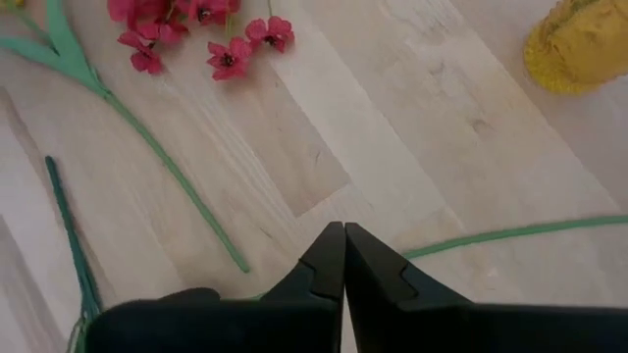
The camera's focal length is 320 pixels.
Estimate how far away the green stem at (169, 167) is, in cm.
24.9
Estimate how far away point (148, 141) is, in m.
0.239
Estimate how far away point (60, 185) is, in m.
0.240
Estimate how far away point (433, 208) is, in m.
0.223
